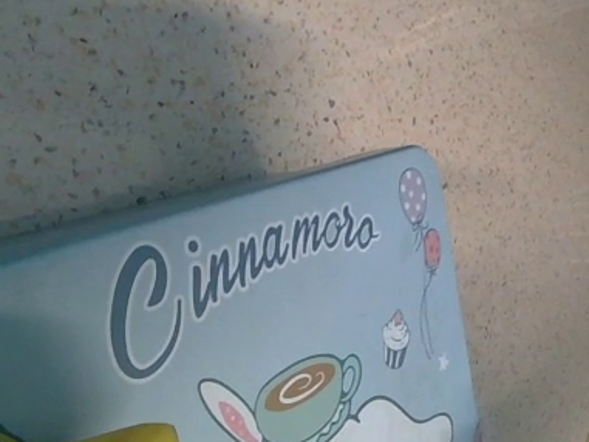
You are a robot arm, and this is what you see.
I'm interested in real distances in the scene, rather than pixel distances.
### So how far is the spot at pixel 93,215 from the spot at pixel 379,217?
About 8.7 centimetres

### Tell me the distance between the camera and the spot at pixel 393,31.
About 31.9 centimetres

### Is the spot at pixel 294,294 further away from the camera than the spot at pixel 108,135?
No

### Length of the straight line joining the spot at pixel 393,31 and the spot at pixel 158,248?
About 24.4 centimetres

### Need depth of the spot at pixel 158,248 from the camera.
About 11.4 centimetres

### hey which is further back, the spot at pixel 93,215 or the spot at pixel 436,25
The spot at pixel 436,25

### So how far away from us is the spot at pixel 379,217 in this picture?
About 16.6 centimetres

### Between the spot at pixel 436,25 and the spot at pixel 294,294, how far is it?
About 26.9 centimetres

